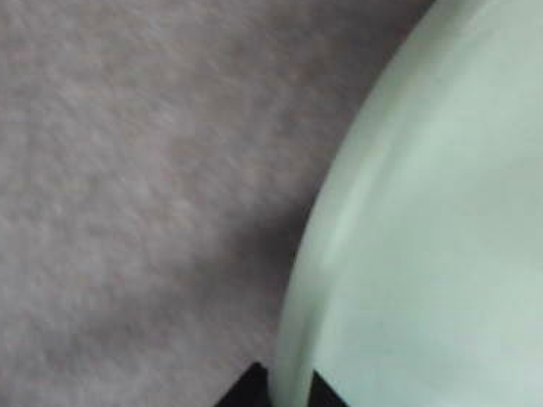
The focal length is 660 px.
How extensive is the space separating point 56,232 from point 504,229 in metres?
0.108

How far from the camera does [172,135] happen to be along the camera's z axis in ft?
0.547

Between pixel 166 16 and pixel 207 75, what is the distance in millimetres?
17

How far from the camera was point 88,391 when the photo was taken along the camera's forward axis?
0.177m

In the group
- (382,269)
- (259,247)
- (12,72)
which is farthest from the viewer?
(259,247)

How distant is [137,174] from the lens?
167mm

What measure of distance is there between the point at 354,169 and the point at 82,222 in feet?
0.289

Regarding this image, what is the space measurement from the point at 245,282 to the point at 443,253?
0.058 meters

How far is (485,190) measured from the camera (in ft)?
0.480

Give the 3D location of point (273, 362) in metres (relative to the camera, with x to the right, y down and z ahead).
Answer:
(0.000, 0.025, 0.103)

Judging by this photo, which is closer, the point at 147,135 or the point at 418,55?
the point at 418,55

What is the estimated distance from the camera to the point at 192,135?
0.168 meters

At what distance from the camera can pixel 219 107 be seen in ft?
0.549

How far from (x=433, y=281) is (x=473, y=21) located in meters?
0.056

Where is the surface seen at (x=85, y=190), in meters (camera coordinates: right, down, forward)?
(-0.046, -0.003, 0.165)

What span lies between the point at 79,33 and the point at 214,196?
51mm

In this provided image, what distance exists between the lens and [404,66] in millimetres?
110

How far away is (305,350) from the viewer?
101mm

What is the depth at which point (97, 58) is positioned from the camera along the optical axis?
0.523ft

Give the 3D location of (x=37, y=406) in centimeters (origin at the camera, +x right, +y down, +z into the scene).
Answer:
(-6.2, 5.3, 17.4)

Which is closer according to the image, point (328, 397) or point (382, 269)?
point (328, 397)

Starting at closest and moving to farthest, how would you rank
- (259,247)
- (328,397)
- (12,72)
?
(328,397), (12,72), (259,247)
